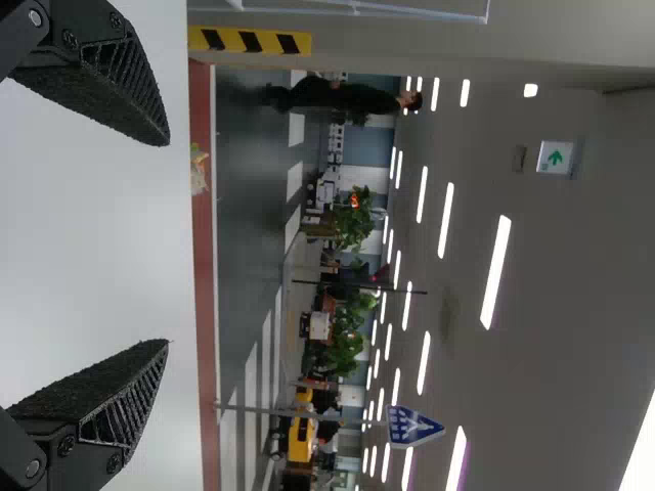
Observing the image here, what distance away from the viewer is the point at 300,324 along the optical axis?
29.277ft

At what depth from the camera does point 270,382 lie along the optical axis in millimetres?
6240

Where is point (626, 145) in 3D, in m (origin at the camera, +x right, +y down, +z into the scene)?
(1.844, -0.590, 2.445)

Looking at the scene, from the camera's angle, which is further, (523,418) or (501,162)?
(501,162)

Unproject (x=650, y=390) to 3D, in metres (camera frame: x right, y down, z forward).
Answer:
(1.787, 0.823, 2.199)

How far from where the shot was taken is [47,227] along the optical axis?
32.5cm

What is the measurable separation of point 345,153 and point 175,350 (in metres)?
10.372

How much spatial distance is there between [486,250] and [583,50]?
2.980m

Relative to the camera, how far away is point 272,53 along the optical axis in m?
2.054

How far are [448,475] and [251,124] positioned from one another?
190.12 inches

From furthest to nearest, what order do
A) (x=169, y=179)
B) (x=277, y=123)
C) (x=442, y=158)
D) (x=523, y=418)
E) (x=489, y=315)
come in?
(x=442, y=158) > (x=277, y=123) > (x=489, y=315) > (x=523, y=418) > (x=169, y=179)

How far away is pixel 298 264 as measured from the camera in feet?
25.266

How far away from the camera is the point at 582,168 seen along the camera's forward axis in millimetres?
2891

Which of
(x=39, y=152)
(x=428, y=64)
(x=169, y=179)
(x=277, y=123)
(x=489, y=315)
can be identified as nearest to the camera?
(x=39, y=152)

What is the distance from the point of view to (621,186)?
249.0 cm

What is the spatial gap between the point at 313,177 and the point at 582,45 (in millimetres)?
8104

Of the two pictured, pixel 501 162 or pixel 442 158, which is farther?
pixel 442 158

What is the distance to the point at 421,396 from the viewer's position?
6.579m

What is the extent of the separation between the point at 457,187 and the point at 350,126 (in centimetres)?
531.7

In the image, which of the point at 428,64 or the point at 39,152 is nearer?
the point at 39,152

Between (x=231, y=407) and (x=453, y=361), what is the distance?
3.246 metres

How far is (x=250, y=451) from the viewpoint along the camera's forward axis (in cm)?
525.0

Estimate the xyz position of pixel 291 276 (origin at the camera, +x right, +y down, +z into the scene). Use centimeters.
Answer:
(-64.6, 63.9, 731.9)
